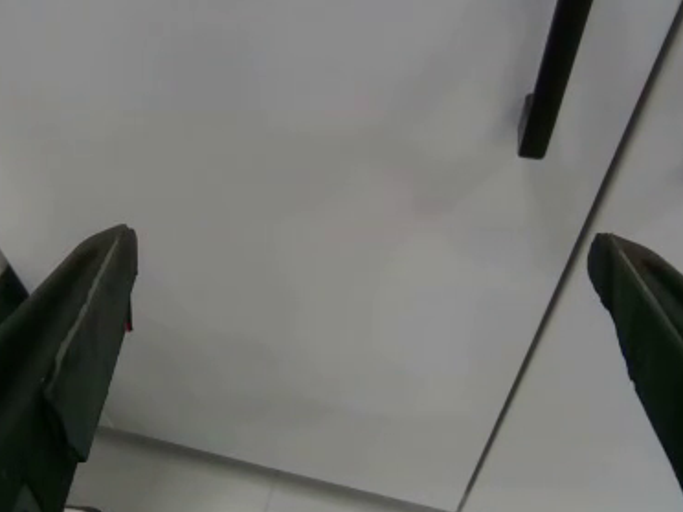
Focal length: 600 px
more distant of the spot at pixel (632, 79) / the white cabinet door seen at (287, 173): the white cabinet door seen at (287, 173)
camera range to the spot at pixel (546, 323): 42cm
z offset the spot at pixel (314, 408) from the spot at pixel (575, 226): 22cm
lens-to-spot at pixel (562, 160) distance: 32cm
distant one of the spot at pixel (593, 404), the spot at pixel (55, 118): the spot at pixel (593, 404)
Euclidean the spot at pixel (546, 323)–the white cabinet door seen at (287, 173): 21cm
true distance the spot at pixel (632, 79) to the spot at pixel (55, 118): 32cm
